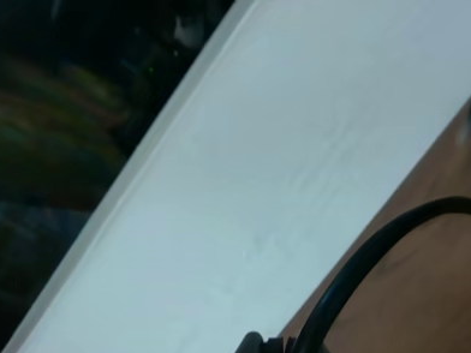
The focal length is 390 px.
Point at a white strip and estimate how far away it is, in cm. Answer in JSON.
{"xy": [325, 89], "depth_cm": 58.2}
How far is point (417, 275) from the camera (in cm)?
53.3
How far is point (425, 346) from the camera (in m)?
0.464
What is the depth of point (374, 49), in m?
0.578
